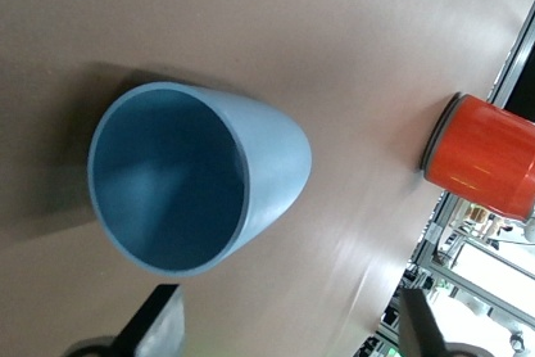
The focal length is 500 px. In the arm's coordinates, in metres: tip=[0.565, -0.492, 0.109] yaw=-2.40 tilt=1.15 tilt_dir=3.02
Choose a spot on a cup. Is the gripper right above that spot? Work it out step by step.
Cup: pixel (172, 177)
Spot straight below the gripper: (66, 172)
Gap right in the picture ≈ 0.042 m
Gap up in the picture ≈ -0.048 m
Picture right, in the arm's axes = (cos(yaw), sin(yaw)) = (cos(-2.40), sin(-2.40)) = (-0.737, -0.675)
Picture up, in the arm's axes = (-sin(yaw), cos(yaw)) = (0.675, -0.737)
Move = gap right * picture right + gap up * picture up = 0.042 * (-0.737, -0.675) + (-0.048) * (0.675, -0.737) = (-0.063, 0.007) m
Target = tip + move = (0.565, -0.492) + (-0.063, 0.007) = (0.502, -0.485) m
Length of the move = sqrt((-0.063)^2 + 0.007^2) = 0.063 m
Lined up (within 0.02 m)? 0.063 >= 0.02, so no
